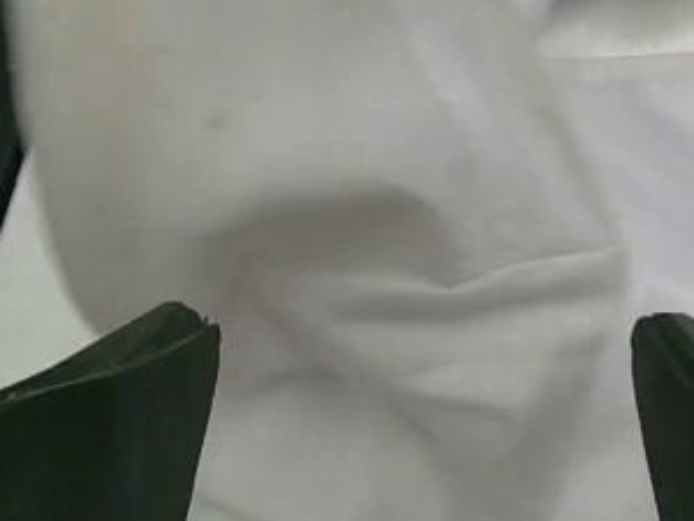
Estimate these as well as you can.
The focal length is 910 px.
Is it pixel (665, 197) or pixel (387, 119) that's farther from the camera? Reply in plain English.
Pixel (665, 197) is the farther one.
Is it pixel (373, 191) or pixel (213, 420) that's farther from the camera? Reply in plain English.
Pixel (213, 420) is the farther one.
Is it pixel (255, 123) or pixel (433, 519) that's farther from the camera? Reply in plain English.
Pixel (433, 519) is the farther one.
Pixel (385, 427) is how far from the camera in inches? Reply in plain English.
10.4 in, roughly.
